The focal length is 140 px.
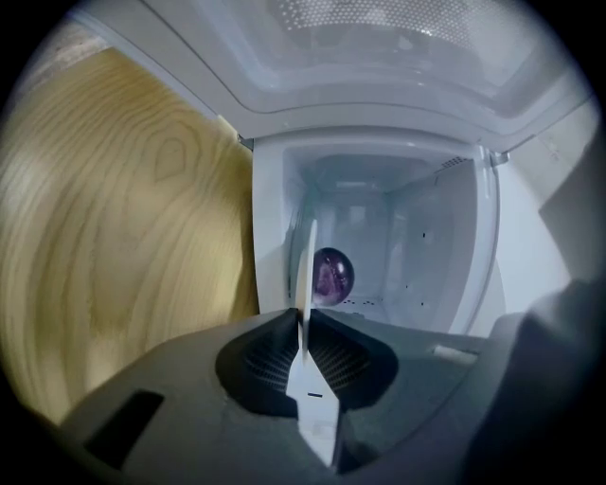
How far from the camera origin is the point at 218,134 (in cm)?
9.2

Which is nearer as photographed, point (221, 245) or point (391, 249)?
point (221, 245)

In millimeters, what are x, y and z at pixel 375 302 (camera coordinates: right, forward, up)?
(187, 333, -163)

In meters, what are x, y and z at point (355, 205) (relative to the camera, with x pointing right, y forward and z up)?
(0.129, 0.337, 0.088)

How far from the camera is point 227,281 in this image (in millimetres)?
116

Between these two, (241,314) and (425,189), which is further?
(425,189)

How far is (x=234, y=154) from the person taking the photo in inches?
4.49

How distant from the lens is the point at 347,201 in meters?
0.34

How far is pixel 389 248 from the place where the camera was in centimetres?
31.9

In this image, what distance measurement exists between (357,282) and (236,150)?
38.3 centimetres

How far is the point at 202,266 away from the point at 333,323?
0.324 feet

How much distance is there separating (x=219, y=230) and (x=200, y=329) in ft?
0.26

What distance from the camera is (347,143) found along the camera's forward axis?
98 mm

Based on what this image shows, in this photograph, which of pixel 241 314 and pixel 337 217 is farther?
pixel 337 217

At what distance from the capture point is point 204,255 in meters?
0.09

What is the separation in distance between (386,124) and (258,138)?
10.3 cm

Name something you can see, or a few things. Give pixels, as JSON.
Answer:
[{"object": "eggplant", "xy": [334, 274]}, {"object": "counter", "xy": [124, 237]}]

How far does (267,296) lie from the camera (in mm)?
130
